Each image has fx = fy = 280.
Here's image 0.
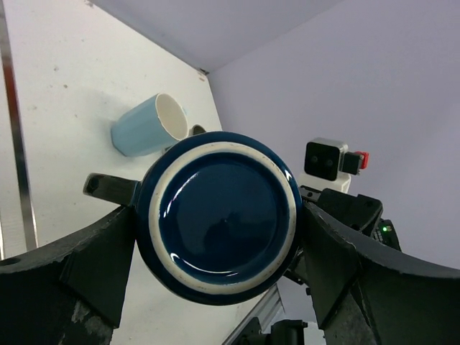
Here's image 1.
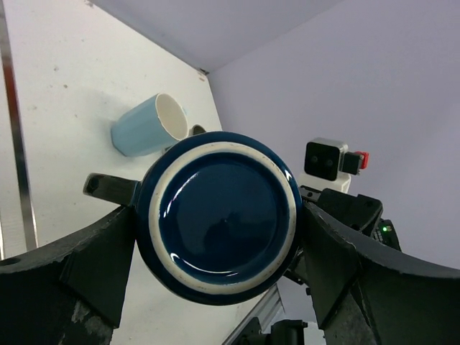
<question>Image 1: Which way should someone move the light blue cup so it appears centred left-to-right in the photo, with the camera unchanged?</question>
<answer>right</answer>
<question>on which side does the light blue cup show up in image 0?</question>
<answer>left</answer>
